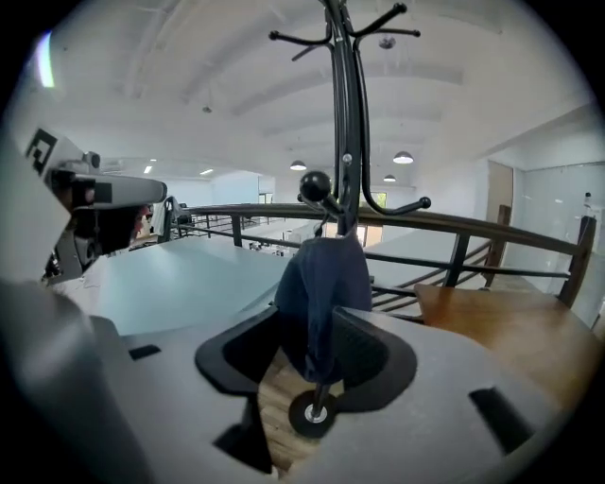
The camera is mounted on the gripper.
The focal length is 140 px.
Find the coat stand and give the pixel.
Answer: [345, 113]
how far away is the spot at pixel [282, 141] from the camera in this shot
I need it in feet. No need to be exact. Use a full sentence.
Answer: From where the picture was taken, the spot at pixel [282, 141] is about 15 feet away.
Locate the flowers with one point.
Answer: I can't find the flowers in this picture.
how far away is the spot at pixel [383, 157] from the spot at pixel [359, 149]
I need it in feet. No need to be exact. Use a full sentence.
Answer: Taking depth into account, the spot at pixel [359, 149] and the spot at pixel [383, 157] are 21 feet apart.
